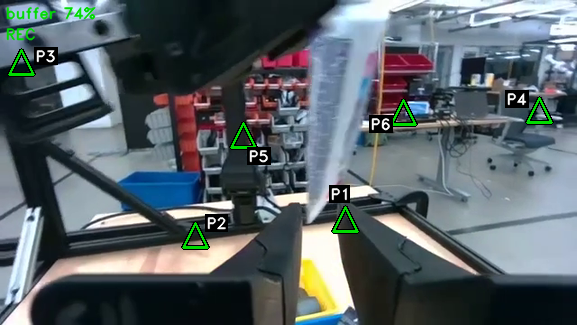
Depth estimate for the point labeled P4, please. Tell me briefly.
About 456.2 centimetres from the camera.
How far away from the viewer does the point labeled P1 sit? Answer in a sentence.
The point labeled P1 sits about 9.3 centimetres away.
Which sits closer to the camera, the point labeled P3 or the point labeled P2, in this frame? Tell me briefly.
Closer: the point labeled P3
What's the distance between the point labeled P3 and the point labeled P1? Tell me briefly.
Roughly 11.7 centimetres.
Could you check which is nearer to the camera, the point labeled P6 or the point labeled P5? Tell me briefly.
The point labeled P5, it seems.
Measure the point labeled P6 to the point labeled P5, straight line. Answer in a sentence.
They're about 251.3 centimetres apart.
